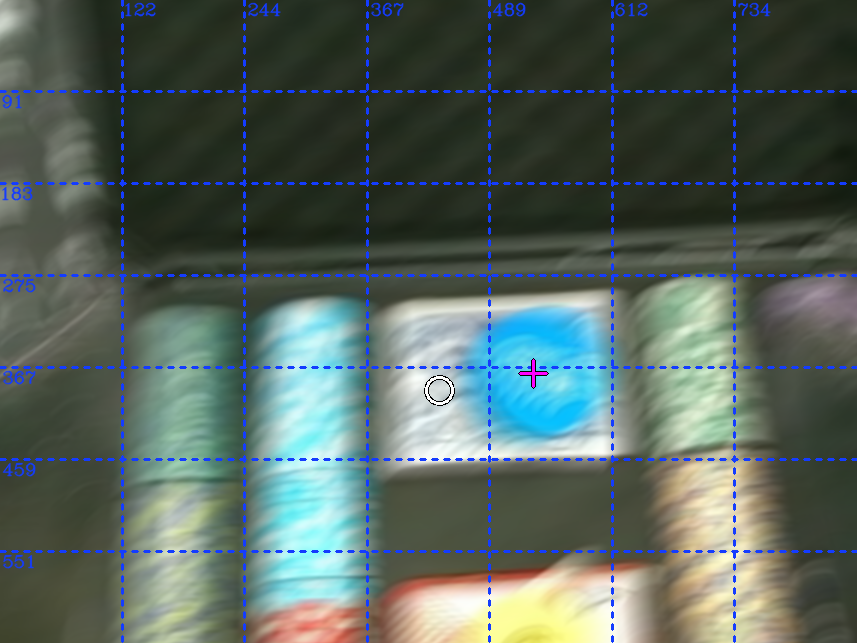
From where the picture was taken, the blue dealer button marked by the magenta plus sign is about 40.8 cm away.
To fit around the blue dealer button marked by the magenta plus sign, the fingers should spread 5.1 cm.
